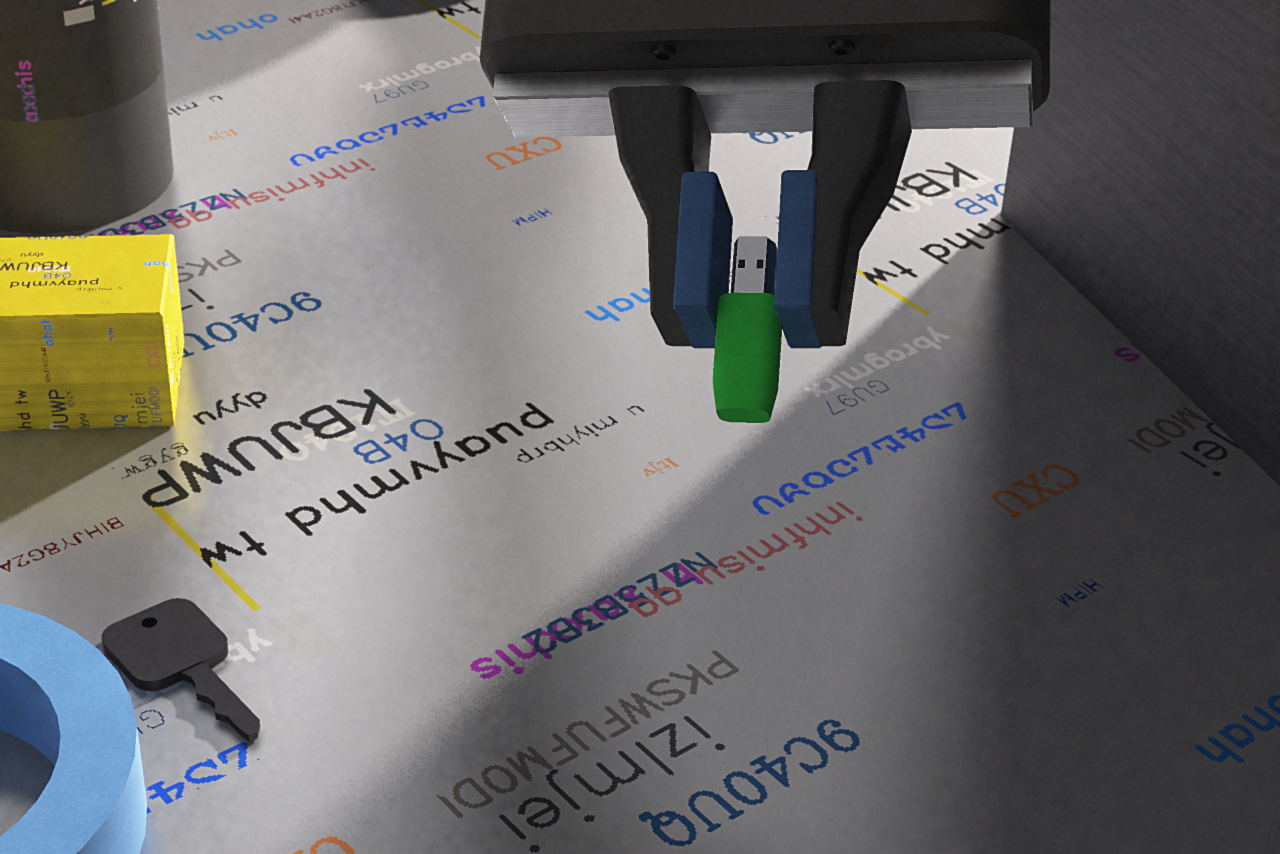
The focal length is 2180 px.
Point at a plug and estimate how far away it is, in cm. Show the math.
Position in the image: (748, 336)
Edges: (742, 422), (755, 237)
Apparent size = sqrt((755 - 742)^2 + (422 - 237)^2) = 185 px
True size: about 3.6 cm
Depth = focal length * true size / apparent size = 2180 * 3.6 / 185 = 42.4 cm
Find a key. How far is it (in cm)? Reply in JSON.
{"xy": [178, 657], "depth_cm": 53.1}
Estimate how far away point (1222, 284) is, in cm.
61.9
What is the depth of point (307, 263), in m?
0.689
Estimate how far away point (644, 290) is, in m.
0.684
